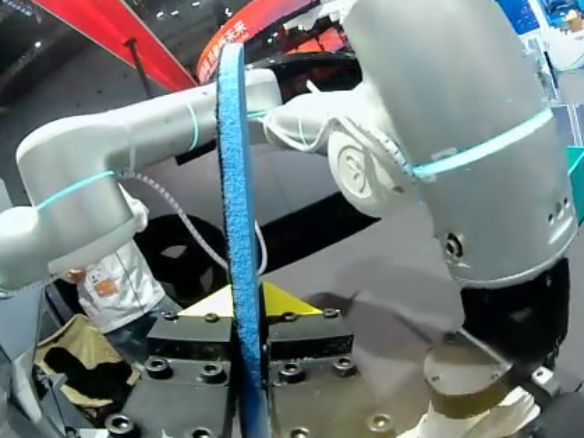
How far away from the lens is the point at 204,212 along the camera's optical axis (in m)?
2.57

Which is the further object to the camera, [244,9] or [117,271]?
[244,9]

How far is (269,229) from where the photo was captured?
2670 millimetres

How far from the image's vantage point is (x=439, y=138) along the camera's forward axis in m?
0.13

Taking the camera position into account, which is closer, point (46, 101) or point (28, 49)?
point (28, 49)

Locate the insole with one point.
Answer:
(237, 177)

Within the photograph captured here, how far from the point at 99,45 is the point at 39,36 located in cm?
144.2

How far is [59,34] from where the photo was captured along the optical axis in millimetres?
3599

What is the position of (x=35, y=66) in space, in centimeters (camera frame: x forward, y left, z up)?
(375.9, 527.1, 303.7)

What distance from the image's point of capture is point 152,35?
17.716ft

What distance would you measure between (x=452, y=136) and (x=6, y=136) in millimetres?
7460

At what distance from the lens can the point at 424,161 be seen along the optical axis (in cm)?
14.5

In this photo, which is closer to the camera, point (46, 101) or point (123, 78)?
point (46, 101)

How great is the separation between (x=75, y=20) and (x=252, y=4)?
4.09 m

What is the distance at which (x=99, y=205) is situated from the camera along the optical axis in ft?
0.99

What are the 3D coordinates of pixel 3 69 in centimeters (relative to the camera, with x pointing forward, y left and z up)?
(317.7, 576.4, 284.6)

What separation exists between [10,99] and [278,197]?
659.1cm

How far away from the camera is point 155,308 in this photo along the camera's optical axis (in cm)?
120.7
